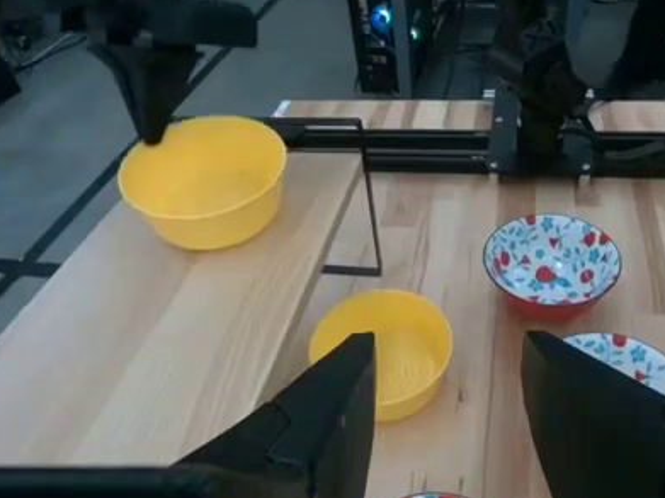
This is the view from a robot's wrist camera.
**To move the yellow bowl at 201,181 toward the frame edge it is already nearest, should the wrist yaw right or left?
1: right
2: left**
1

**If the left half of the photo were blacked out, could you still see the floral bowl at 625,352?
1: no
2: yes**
2

